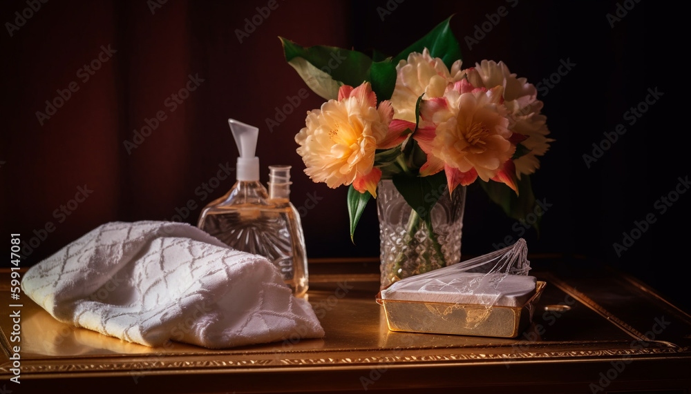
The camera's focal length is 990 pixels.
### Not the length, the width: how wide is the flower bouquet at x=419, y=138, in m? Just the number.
0.287

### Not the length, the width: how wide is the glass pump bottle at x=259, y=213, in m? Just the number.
0.100

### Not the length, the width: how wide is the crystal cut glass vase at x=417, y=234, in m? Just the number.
0.115

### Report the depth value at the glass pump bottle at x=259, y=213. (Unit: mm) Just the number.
1161

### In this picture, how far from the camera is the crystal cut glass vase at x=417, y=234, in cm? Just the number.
110.1

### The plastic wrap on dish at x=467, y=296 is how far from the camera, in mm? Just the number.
976

